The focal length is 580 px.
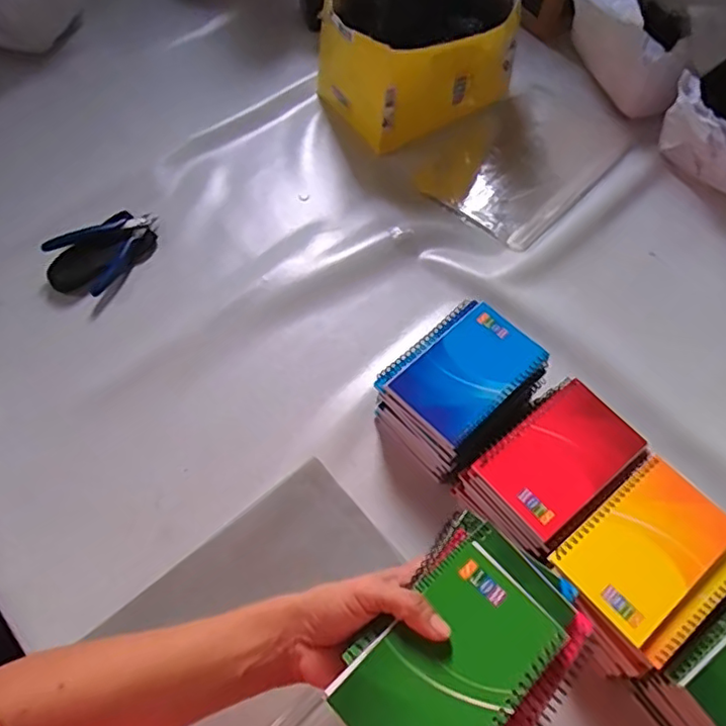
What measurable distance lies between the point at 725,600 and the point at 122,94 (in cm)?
95.3

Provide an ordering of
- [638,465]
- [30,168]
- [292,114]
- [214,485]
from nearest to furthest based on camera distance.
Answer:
[638,465] → [214,485] → [292,114] → [30,168]

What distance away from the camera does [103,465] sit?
21.93 inches

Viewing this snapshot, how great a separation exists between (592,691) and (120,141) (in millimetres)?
937

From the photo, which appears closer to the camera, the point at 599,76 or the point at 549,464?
the point at 549,464

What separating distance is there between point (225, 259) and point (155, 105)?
0.402 m

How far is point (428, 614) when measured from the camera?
35.1cm

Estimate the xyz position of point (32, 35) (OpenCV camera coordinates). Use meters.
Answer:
(-0.486, -0.482, 0.859)

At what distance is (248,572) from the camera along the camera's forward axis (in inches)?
19.90

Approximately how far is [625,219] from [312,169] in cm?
38.2

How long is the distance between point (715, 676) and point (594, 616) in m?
0.087

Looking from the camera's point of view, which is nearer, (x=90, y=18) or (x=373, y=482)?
(x=373, y=482)

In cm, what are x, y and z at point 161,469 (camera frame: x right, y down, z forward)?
(-18.9, 10.0, 54.8)

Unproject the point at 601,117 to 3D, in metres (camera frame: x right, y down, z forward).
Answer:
(0.321, -0.330, 0.785)

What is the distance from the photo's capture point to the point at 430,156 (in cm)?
73.9

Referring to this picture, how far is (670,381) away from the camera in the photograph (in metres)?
0.608

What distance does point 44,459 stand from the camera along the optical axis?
56.1 centimetres

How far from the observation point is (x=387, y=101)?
0.675 metres

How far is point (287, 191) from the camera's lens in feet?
2.312

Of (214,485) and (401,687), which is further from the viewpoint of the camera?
(214,485)

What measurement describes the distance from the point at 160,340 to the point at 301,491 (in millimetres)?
226

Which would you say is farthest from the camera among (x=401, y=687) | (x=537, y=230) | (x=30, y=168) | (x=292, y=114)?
(x=30, y=168)

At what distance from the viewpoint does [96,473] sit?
0.552 m
